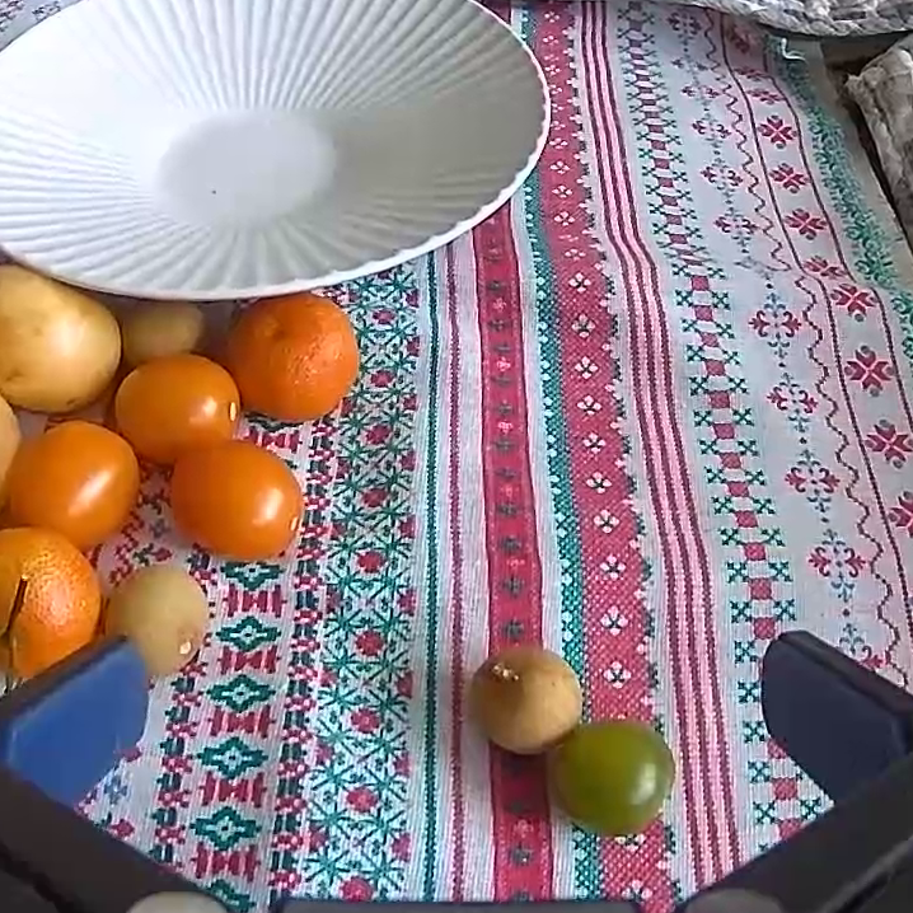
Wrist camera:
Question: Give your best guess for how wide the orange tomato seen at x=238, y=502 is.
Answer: Approximately 3.5 cm.

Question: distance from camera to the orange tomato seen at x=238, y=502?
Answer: Approximately 23.5 cm.

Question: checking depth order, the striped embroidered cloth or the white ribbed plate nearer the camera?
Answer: The striped embroidered cloth.

